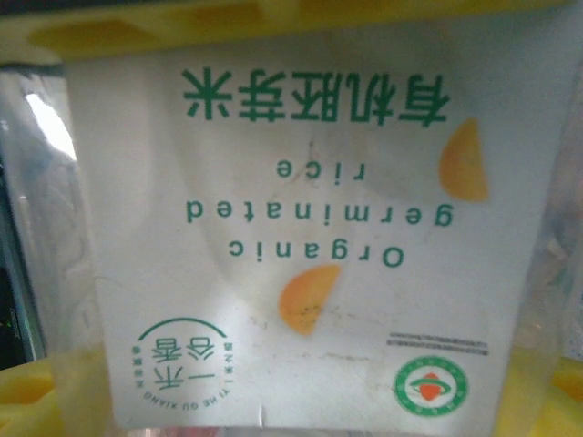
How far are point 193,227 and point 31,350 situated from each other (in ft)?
1.391

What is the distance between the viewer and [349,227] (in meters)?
0.075

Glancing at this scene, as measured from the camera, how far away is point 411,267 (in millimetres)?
77

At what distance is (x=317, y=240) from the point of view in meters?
0.076

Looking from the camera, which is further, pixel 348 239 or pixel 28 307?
pixel 28 307

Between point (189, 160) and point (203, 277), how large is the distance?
0.025 meters

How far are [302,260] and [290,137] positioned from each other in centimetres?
2.6

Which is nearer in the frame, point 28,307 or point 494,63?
point 494,63

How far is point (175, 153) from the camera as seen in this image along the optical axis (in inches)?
2.84

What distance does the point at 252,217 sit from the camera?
0.246ft

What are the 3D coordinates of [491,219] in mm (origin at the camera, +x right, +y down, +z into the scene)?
(42, 0, 74)

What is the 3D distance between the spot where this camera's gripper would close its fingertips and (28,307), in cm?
45.1

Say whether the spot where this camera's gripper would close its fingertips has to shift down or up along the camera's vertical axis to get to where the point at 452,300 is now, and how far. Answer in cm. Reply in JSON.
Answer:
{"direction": "up", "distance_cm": 1.7}

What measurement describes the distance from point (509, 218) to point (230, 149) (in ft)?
0.197

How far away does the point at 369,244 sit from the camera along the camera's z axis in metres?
0.076

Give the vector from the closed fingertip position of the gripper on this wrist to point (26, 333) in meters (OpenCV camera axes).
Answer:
(-0.298, 0.090, 0.301)

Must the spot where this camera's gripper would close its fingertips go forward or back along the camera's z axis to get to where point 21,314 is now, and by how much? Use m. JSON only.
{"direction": "forward", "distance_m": 0.316}

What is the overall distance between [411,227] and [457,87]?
2.9 cm

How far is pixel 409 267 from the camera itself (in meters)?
0.077

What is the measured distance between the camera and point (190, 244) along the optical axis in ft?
0.250

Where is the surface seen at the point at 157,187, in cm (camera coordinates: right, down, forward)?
(-2.8, -0.7, 7.3)

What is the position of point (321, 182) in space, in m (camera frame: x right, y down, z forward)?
(0.006, -0.008, 0.073)

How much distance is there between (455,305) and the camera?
0.078 meters

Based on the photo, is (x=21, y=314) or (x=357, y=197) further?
(x=21, y=314)

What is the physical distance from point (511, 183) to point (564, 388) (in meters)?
0.042
